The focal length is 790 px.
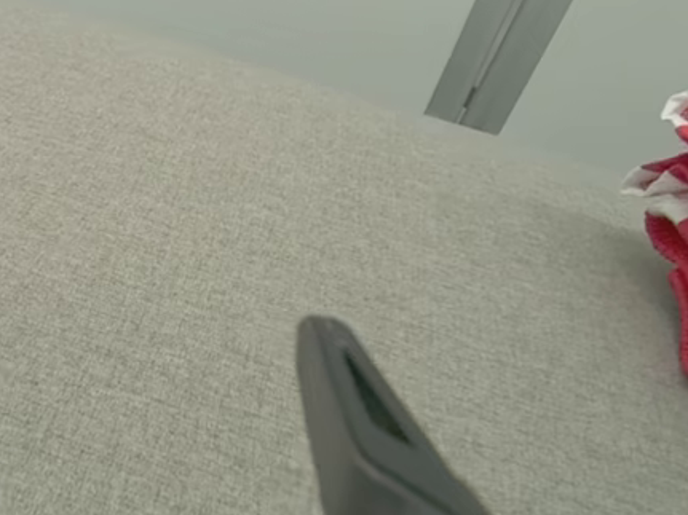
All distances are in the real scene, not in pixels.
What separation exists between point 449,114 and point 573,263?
0.482m

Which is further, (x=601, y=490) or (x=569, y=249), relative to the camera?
(x=569, y=249)

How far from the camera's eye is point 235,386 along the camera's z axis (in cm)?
23.6

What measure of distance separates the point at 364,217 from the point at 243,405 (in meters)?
0.127

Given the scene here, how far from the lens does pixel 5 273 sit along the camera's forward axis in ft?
0.784

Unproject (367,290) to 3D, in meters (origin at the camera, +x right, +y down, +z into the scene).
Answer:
(0.008, 0.012, 0.296)

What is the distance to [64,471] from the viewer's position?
193 mm

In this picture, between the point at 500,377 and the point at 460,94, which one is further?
the point at 460,94

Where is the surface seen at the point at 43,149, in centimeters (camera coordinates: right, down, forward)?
(-11.9, -4.6, 30.2)

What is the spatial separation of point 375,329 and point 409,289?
3.1 centimetres

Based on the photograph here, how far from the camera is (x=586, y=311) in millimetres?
333

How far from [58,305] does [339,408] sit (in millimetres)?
169

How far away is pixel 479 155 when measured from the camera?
0.441 metres

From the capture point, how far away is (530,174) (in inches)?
17.24

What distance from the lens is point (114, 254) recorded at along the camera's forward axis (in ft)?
0.869

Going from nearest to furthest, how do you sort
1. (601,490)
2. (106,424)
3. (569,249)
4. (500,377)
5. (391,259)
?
(106,424) → (601,490) → (500,377) → (391,259) → (569,249)

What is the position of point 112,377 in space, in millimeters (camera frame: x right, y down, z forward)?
(-67, 35, 222)

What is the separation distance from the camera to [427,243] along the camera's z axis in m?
0.336

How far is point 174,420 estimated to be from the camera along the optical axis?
219 mm

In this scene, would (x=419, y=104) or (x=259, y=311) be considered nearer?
(x=259, y=311)

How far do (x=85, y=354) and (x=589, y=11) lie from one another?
0.659 m

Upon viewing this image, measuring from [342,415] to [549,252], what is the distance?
285 millimetres

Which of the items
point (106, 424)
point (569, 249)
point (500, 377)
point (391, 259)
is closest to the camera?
point (106, 424)
